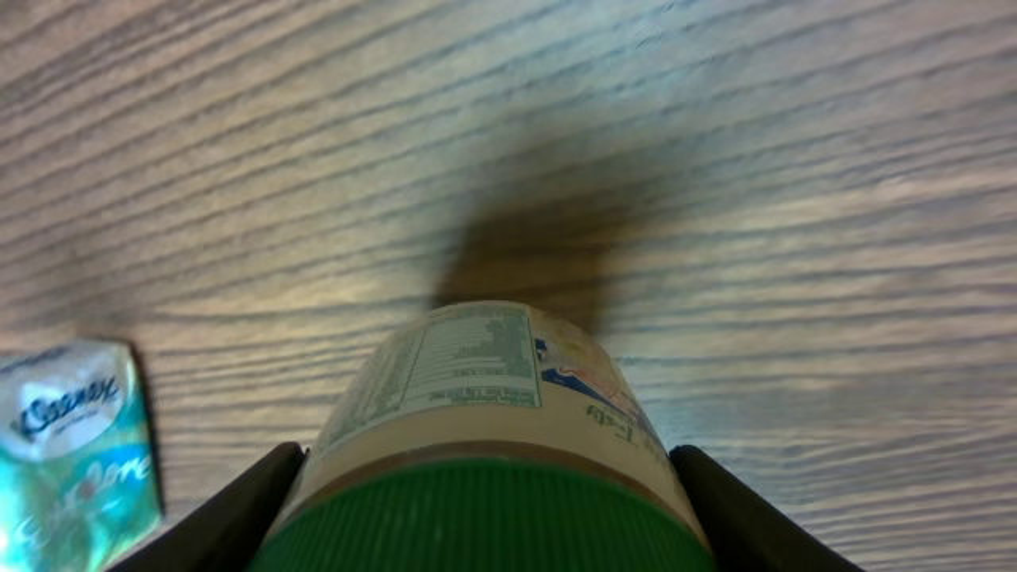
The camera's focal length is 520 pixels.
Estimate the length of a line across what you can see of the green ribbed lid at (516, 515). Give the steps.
True size ≈ 4.7 cm
Endpoints: (301, 515), (669, 515)
Size in pixels = 669 − 301 = 368 px
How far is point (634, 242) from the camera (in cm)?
14.4
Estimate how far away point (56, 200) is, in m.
0.170
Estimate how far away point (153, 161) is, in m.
0.161
